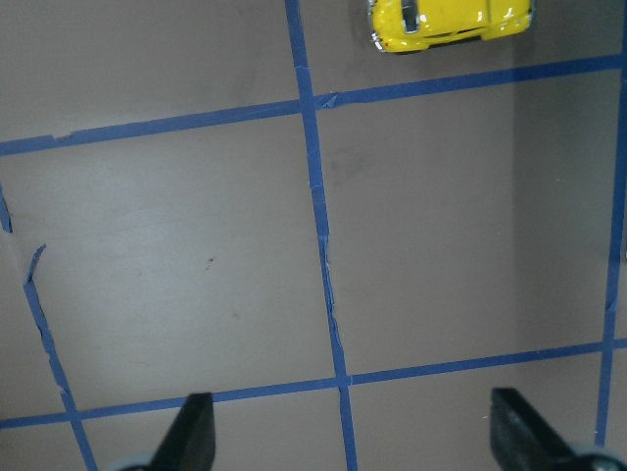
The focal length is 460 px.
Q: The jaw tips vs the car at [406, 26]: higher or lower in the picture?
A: lower
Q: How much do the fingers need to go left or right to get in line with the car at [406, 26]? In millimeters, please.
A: 45 mm to the right
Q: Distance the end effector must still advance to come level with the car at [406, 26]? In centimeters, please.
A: 15.2 cm
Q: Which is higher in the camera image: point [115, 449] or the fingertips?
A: the fingertips
